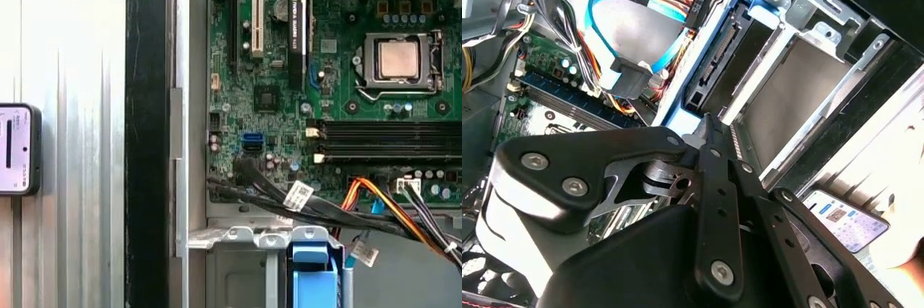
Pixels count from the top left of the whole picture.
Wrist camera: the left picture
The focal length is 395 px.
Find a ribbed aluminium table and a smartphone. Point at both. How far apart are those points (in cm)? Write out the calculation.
Ribbed aluminium table: pixel (77, 286), depth ≈ 34.5 cm
Smartphone: pixel (1, 149), depth ≈ 33.4 cm
Gap in the image plane ≈ 13.4 cm
Depth gap = 34.5 - 33.4 = 1.1 cm
Straight-line distance = √(gap in the image plane² + depth gap²) = √(13.4² + 1.1²) = 13.4 cm
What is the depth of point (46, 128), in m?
0.345
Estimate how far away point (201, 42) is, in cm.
31.4
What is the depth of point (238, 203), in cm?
33.6
